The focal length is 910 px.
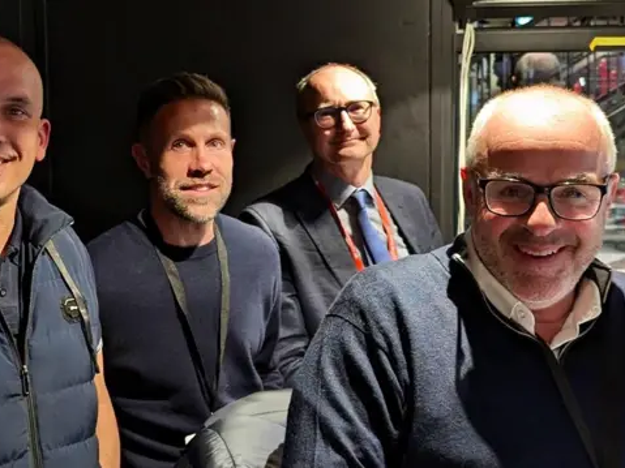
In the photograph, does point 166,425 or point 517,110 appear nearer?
point 517,110

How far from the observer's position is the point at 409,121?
2.90 m

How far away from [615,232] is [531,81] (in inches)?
24.4

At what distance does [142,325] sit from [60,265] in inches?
13.4

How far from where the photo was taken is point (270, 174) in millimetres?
2909

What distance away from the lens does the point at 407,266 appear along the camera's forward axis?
58.6 inches

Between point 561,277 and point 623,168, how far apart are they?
1853 mm

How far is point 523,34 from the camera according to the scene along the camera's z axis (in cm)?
291

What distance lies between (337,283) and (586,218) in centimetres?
96

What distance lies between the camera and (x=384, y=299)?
142 centimetres

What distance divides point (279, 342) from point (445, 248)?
79 cm

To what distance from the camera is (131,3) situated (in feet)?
9.36

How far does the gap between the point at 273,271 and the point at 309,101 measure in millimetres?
524

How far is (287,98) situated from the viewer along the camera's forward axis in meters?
2.88

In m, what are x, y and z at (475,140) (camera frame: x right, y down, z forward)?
(0.26, -0.15, 1.46)

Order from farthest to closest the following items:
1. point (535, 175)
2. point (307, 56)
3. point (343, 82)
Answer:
point (307, 56) → point (343, 82) → point (535, 175)

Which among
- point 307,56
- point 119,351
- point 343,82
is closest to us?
point 119,351

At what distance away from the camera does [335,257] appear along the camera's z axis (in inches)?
90.9

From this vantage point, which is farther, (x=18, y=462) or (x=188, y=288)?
(x=188, y=288)

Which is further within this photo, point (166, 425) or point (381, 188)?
point (381, 188)

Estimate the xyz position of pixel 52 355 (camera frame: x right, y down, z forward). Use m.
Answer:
(-0.45, 0.21, 1.55)

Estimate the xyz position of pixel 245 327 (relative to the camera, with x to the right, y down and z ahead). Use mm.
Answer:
(-151, 214, 2072)

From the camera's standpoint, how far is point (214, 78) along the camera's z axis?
9.43 feet
